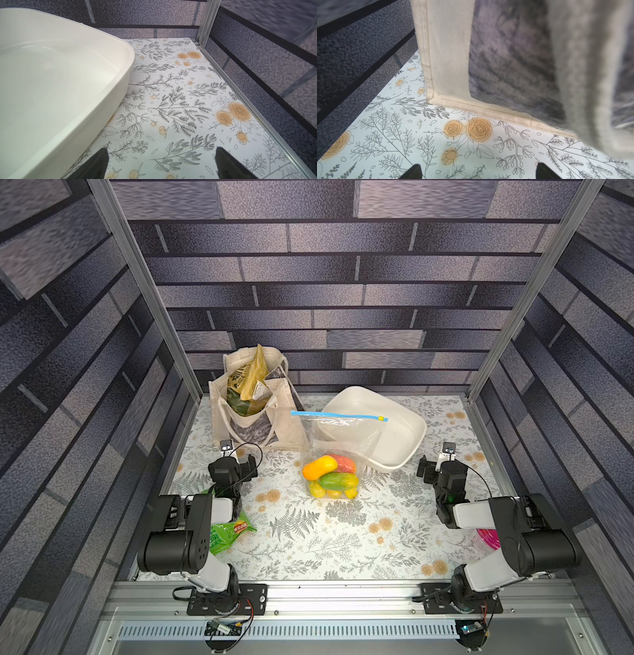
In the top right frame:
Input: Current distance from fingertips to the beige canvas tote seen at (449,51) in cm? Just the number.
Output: 11.4
